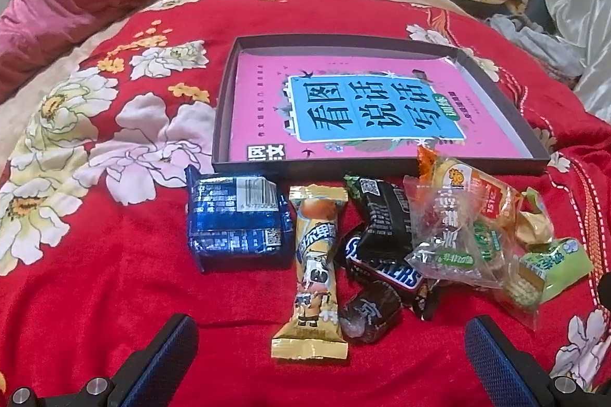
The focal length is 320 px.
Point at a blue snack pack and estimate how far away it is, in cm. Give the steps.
Location: (238, 219)
Edges: (238, 175), (241, 265)
Span in the image = √((241 - 238)² + (265 - 175)²) = 90 px
True span ≈ 5.6 cm
Depth = focal length × true span / span in the image = 320 × 5.6 / 90 = 19.9 cm
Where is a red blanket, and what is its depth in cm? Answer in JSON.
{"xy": [74, 266], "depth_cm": 17.5}
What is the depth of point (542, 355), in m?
0.185
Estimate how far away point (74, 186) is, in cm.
20.7
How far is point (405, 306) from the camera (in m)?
0.204
